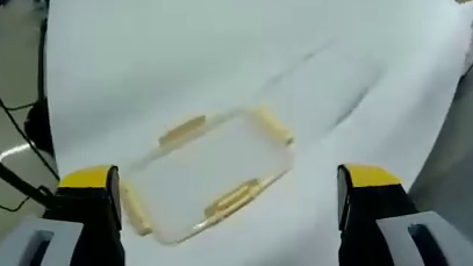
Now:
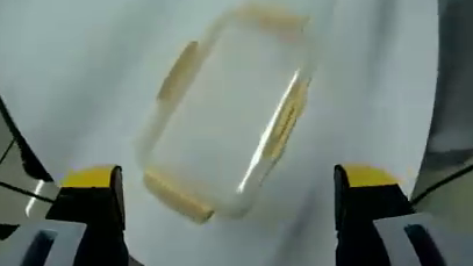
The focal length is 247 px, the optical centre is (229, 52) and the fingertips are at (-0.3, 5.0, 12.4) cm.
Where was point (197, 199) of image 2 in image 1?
[145, 216]
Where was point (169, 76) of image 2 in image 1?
[172, 130]
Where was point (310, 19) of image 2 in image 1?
[294, 142]
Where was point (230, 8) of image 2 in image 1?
[245, 104]
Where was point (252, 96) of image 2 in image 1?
[224, 173]
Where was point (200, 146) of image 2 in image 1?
[169, 187]
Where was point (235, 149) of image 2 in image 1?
[192, 200]
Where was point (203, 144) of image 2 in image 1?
[172, 186]
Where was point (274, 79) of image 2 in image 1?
[248, 168]
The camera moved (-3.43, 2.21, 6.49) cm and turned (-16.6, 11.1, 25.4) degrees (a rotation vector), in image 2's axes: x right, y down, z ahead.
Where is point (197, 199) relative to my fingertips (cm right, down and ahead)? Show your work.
Match in image 1: (145, 216)
Lens distortion: too large to triangulate
Depth by eye ≈ 17.6 cm
Right of the camera ≈ -2.6 cm
Down from the camera ≈ 12.1 cm
Offset = (right, down, depth) - fingertips = (-2.6, 12.1, 17.6) - (-0.3, 5.0, 12.4) = (-2.3, 7.1, 5.2) cm
Is that point where the fingertips would close? no
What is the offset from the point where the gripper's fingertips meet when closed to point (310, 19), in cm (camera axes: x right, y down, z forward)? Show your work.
Match in image 1: (294, 142)
Lens distortion: too large to triangulate
Depth by eye ≈ 24.1 cm
Right of the camera ≈ 8.4 cm
Down from the camera ≈ -3.4 cm
Offset = (right, down, depth) - fingertips = (8.4, -3.4, 24.1) - (-0.3, 5.0, 12.4) = (8.7, -8.4, 11.7) cm
Is that point where the fingertips would close? no
